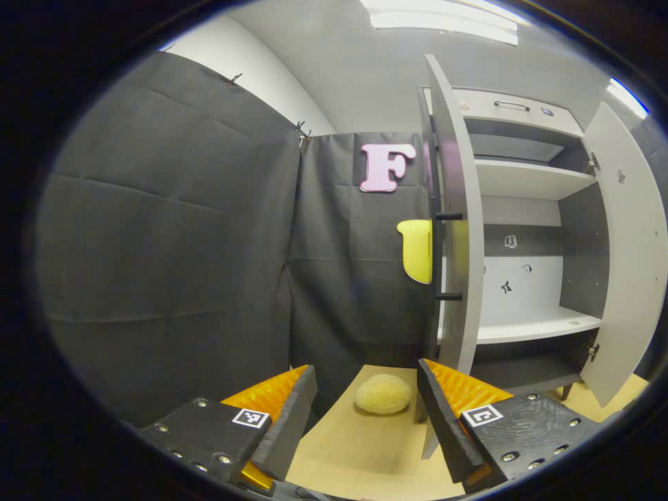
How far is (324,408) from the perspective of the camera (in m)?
0.96

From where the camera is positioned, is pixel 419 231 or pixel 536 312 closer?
pixel 536 312

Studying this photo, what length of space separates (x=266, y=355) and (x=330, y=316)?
1.200ft

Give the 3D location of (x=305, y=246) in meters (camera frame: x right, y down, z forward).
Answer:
(-0.142, -0.021, 1.081)

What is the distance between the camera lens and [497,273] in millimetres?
595

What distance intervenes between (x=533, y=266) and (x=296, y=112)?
2281mm

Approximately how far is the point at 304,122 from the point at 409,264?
126.6 centimetres

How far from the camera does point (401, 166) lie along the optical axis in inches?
41.70

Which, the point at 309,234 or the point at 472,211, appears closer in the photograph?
the point at 472,211

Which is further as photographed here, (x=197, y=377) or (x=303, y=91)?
(x=303, y=91)

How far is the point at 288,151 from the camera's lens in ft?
3.68

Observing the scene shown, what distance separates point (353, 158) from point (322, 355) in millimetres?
1186

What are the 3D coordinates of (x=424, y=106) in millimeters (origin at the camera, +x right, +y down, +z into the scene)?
(226, -452, 448)

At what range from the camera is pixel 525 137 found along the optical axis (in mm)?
396

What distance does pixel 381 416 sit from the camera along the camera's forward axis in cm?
48.5

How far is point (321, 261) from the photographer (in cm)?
104.8

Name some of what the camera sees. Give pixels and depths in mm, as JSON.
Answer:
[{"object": "cabinet", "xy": [531, 177], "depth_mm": 396}]

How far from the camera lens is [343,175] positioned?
44.40 inches
